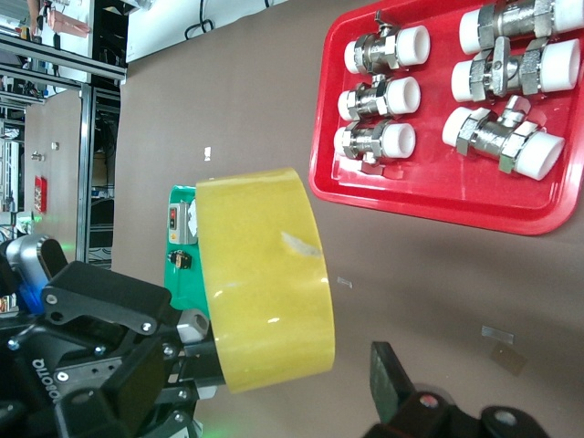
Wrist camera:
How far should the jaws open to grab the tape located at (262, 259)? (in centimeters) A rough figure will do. 4 cm
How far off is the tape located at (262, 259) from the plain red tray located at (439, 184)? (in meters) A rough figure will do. 0.34 m
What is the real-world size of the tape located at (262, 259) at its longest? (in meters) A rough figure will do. 0.09 m
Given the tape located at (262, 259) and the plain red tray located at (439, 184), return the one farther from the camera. The plain red tray
